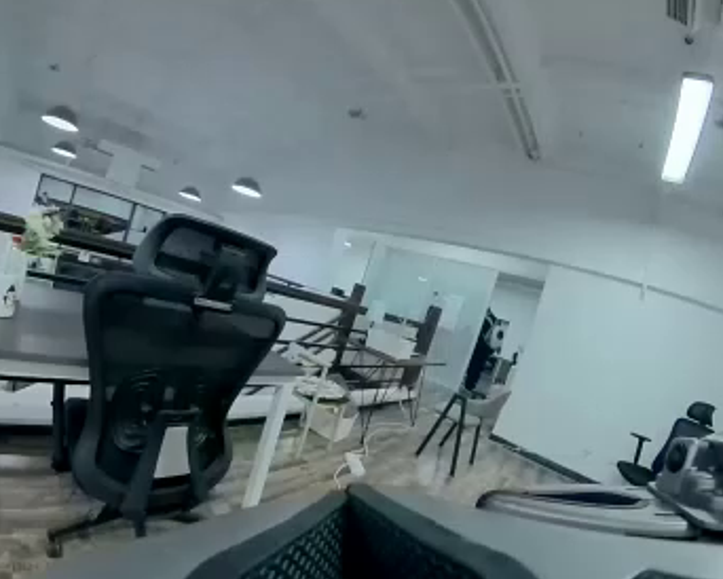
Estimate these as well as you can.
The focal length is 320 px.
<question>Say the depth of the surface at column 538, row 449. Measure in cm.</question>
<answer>roughly 290 centimeters</answer>
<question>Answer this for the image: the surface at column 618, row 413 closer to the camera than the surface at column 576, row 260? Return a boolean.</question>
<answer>true</answer>
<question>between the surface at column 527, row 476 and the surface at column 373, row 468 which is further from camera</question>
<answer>the surface at column 527, row 476</answer>
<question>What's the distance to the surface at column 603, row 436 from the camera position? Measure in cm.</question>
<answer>roughly 254 centimeters</answer>
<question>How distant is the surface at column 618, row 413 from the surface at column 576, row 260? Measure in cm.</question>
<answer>roughly 161 centimeters</answer>
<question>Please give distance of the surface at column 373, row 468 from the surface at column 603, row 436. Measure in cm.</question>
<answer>roughly 242 centimeters</answer>
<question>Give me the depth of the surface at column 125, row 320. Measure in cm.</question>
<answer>roughly 58 centimeters</answer>
